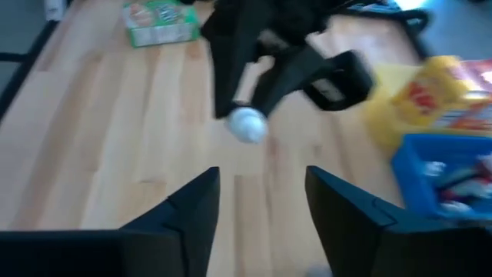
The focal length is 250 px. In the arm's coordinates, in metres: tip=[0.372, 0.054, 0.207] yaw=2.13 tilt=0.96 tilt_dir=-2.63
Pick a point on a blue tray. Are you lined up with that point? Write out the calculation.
Blue tray: pixel (455, 150)
Going straight down, the gripper lands at: (239, 258)
Gap right in the image ≈ 0.322 m
Gap up in the image ≈ 0.149 m
Image right, in the arm's axes = (cos(yaw), sin(yaw)) = (cos(2.13), sin(2.13)) = (-0.531, 0.848)
Image up, in the arm's axes = (-sin(yaw), cos(yaw)) = (-0.848, -0.531)
Move = gap right · image right + gap up · image up = 0.322 · (-0.531, 0.848) + 0.149 · (-0.848, -0.531) = (-0.297, 0.194) m
Goal = tip + move = (0.372, 0.054) + (-0.297, 0.194) = (0.075, 0.248) m
Distance to move = √((-0.297)² + 0.194²) = 0.355 m
Lined up (within 0.02 m)? 0.355 ≥ 0.02, so no
